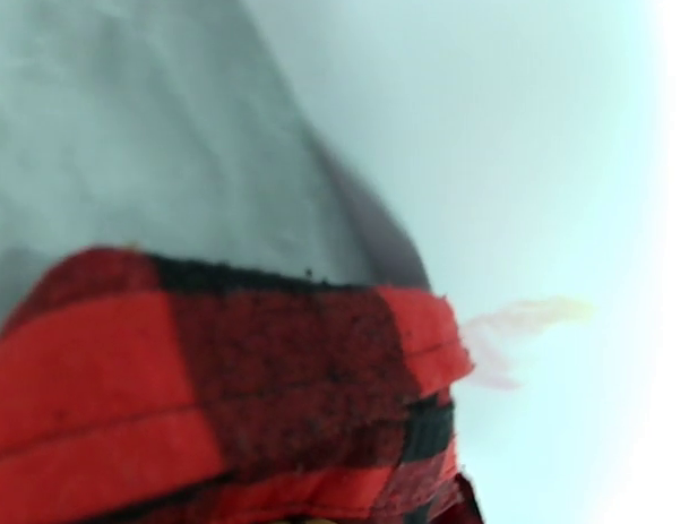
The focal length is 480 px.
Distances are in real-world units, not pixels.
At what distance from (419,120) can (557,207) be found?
3.5 centimetres

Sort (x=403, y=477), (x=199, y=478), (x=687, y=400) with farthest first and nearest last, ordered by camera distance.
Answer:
1. (x=687, y=400)
2. (x=403, y=477)
3. (x=199, y=478)

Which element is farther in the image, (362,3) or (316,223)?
(316,223)

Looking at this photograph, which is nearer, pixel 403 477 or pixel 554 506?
pixel 403 477

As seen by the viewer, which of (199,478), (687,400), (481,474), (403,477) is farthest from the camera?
(481,474)

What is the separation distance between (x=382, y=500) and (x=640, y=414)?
0.108 meters

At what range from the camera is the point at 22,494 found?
0.137 ft

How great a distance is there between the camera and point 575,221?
0.095m

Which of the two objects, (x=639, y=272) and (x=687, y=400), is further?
(x=687, y=400)

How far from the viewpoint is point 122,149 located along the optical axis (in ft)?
0.213

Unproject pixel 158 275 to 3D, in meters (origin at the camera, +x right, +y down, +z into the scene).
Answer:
(-0.027, 0.002, 0.065)

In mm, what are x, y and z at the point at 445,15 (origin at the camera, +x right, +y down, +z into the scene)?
(18, -43, 74)

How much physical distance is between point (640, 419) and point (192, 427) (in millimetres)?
155

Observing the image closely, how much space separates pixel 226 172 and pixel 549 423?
0.153 metres

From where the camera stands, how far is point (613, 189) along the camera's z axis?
0.279 feet

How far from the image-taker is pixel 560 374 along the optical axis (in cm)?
14.0

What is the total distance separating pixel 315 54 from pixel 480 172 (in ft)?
0.137

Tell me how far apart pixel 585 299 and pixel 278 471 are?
0.285 feet

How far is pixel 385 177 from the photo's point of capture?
0.109 metres

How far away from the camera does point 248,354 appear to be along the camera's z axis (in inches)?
2.74

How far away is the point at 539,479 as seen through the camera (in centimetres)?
21.4

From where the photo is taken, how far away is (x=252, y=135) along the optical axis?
0.090 m

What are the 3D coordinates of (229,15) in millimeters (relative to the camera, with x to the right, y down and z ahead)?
(-21, -49, 82)
